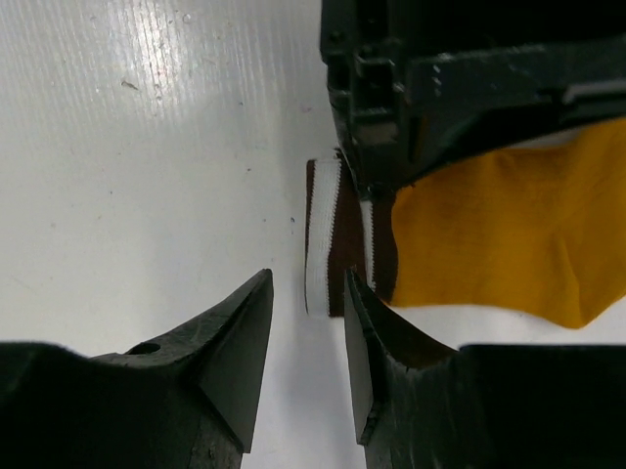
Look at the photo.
Query: How much further away from here is the surface at (154, 166) than the surface at (535, 84)? No need to be exact.
Result: Looks like 4 in.
Query: How much distance separates the camera from the surface at (334, 205)? No need to be exact.
Result: The surface at (334, 205) sits about 6 in away.
Query: The surface at (565, 50): less than 5.2 in from camera? Return a boolean.
Result: True
